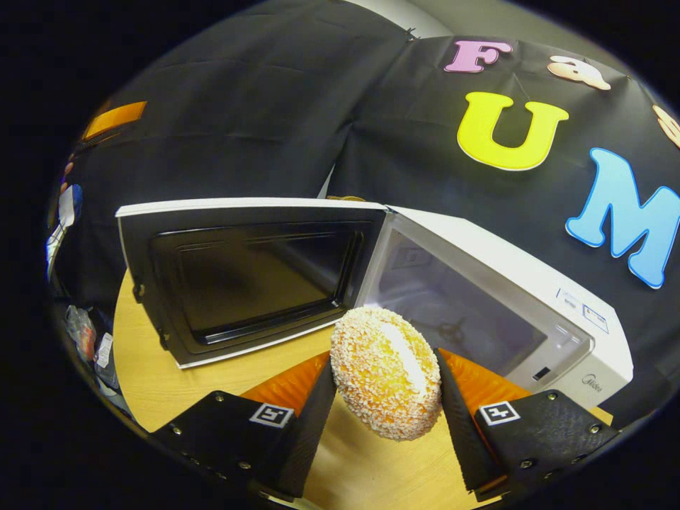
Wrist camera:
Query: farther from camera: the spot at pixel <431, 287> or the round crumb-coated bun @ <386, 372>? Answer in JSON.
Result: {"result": "spot at pixel <431, 287>"}
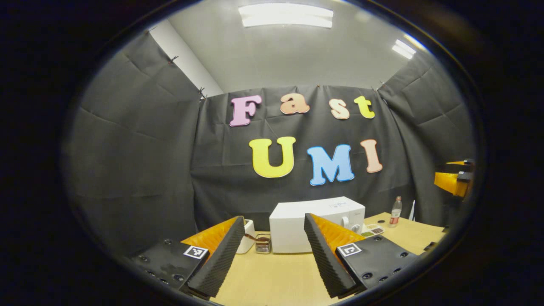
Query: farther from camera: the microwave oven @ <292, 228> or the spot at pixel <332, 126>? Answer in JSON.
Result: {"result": "spot at pixel <332, 126>"}
